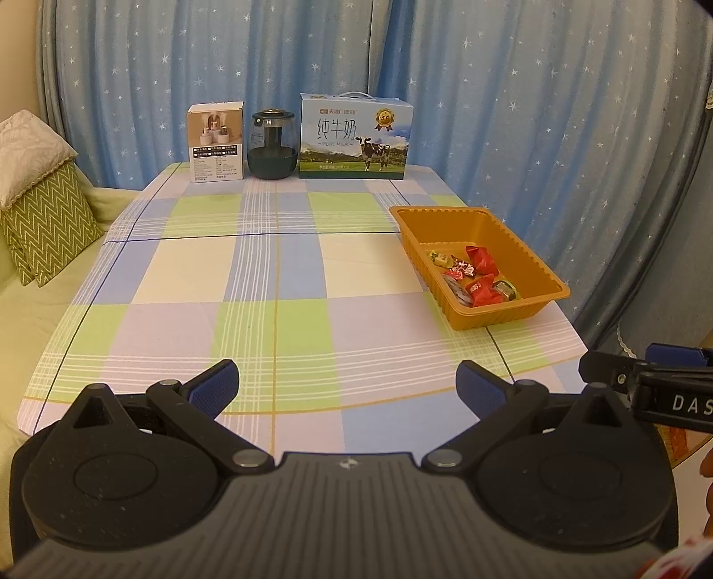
depth of point 289,444
296 mm

Range to point 110,357?
336 mm

Which is more close to camera, point 338,230 or point 452,166?
Point 338,230

Say which is nearer to the lens: point 235,100 or point 295,27.
Point 295,27

Range to point 575,312?
1153 mm

How distant is point 295,27 from point 575,312?
1479 mm

